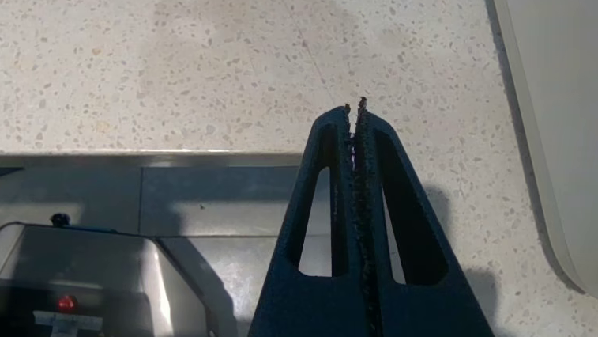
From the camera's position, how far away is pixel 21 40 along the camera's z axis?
0.294 meters

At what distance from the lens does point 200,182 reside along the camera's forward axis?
1111 mm

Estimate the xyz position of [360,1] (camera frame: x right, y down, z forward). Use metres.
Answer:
(0.038, -0.101, 0.307)

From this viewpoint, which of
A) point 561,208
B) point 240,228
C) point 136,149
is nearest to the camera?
point 561,208

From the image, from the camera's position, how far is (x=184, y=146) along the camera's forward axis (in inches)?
11.28

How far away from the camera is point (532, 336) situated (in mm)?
276

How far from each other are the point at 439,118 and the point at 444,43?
4.7 cm

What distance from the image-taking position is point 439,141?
0.961 ft

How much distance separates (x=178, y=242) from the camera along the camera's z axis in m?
1.074

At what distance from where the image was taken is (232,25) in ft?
0.988

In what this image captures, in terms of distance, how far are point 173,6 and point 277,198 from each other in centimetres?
82.9

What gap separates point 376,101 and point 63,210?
96.1 cm

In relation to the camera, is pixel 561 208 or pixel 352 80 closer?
pixel 561 208

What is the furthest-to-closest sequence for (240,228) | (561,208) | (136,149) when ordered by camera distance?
(240,228) → (136,149) → (561,208)

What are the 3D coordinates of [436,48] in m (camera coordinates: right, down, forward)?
(0.083, -0.072, 0.304)

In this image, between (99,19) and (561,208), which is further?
(99,19)

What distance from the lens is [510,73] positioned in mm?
305

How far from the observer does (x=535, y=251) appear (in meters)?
0.285

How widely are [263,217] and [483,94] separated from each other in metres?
0.839

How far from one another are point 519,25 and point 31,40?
0.273 meters

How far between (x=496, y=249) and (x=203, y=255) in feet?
2.809

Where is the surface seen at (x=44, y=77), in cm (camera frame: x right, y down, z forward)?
(-14.5, -5.2, 29.0)

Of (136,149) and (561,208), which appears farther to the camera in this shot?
(136,149)
